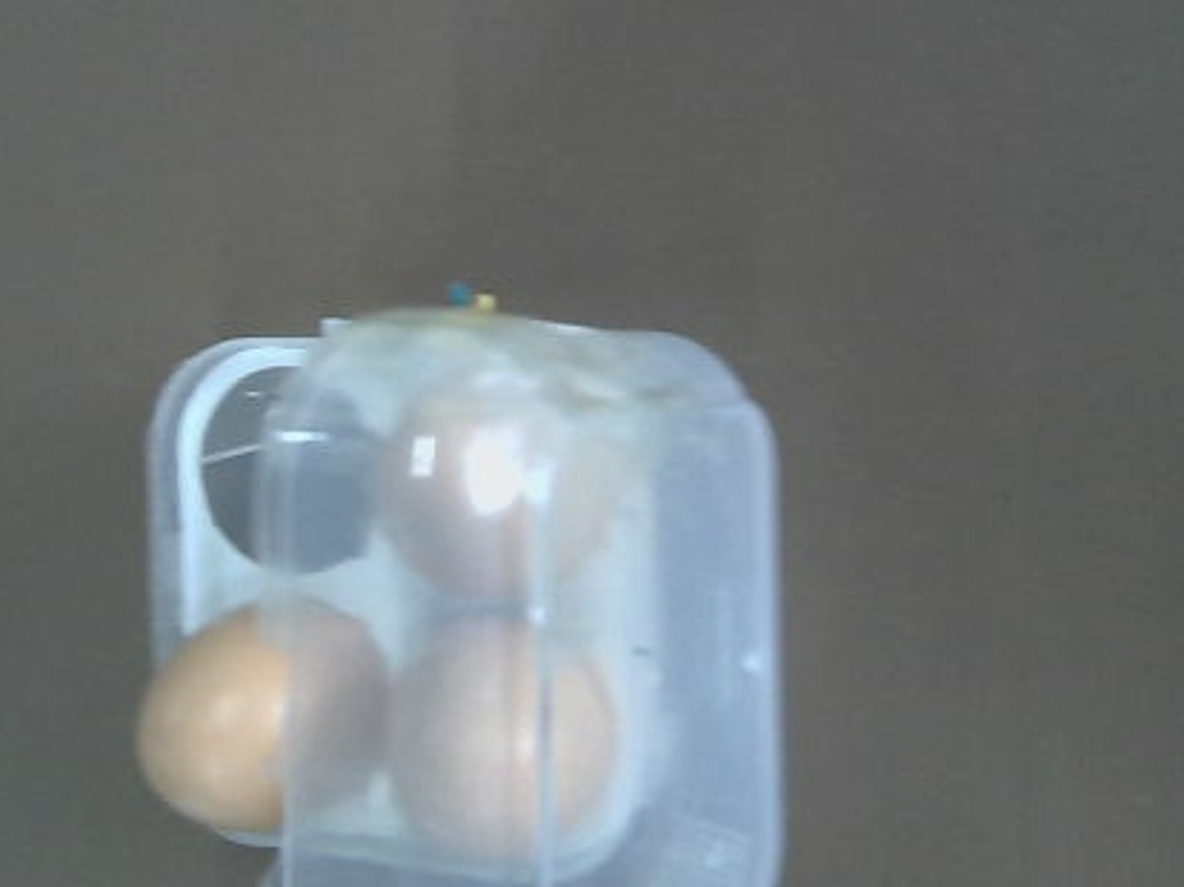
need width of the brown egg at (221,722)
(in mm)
Approx. 43 mm.

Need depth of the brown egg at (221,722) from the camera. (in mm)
Approx. 265 mm.

